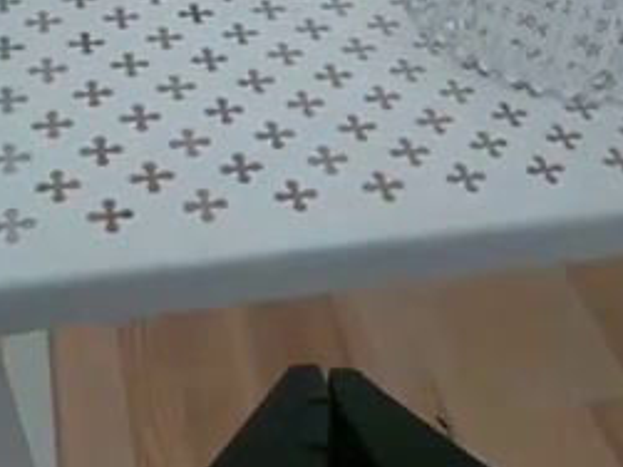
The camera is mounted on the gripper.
The point at (x=398, y=458) sits 7.5 cm from the camera.
Of the point at (x=271, y=430) and the point at (x=487, y=31), the camera is farther from the point at (x=487, y=31).
Of the point at (x=579, y=157) and the point at (x=395, y=1), the more remote from the camera is the point at (x=395, y=1).
